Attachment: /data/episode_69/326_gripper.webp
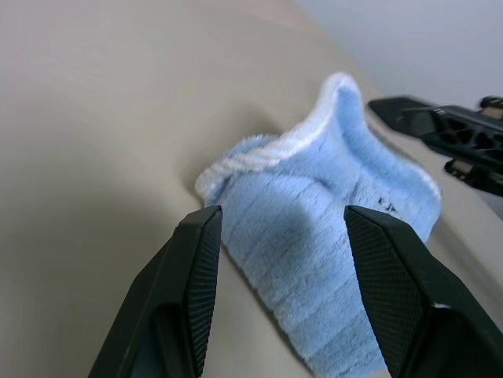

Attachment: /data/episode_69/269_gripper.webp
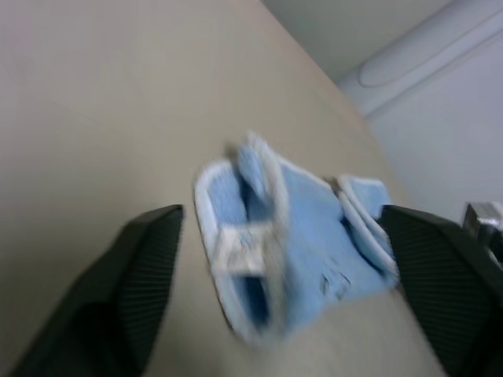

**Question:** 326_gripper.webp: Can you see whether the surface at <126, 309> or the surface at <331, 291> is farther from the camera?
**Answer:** the surface at <331, 291>

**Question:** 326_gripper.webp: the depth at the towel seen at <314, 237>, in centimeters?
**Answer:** approx. 13.9 centimeters

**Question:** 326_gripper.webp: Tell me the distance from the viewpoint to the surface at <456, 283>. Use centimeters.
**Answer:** approx. 6.3 centimeters

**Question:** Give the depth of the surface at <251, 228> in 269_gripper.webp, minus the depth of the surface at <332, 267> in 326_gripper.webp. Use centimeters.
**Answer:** 2.1 centimeters

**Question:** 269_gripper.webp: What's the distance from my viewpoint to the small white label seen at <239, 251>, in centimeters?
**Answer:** approx. 15.0 centimeters

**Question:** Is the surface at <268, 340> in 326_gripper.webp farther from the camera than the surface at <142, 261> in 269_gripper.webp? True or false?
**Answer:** true

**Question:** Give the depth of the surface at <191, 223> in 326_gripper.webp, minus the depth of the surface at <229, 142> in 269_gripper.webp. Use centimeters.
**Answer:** -14.6 centimeters

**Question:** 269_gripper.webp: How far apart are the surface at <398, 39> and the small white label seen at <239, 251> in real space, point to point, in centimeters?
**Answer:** approx. 103.8 centimeters

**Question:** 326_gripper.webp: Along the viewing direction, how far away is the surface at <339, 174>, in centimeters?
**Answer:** approx. 16.5 centimeters

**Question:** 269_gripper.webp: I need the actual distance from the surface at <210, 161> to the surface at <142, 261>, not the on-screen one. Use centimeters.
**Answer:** approx. 13.2 centimeters

